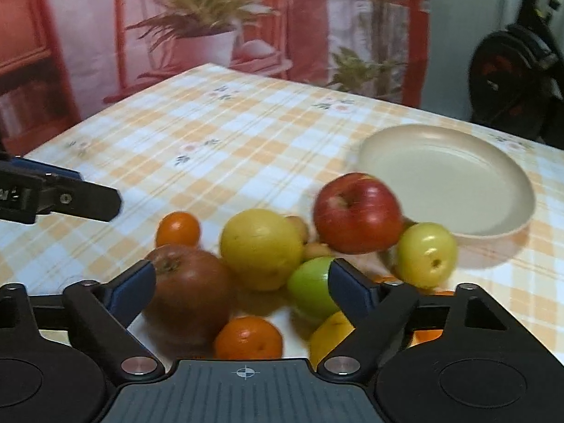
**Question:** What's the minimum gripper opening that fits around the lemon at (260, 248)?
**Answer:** 0.056 metres

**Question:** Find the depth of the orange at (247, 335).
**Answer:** 0.175 metres

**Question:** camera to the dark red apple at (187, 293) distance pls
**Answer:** 0.184 metres

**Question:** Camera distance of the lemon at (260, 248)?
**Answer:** 0.208 metres

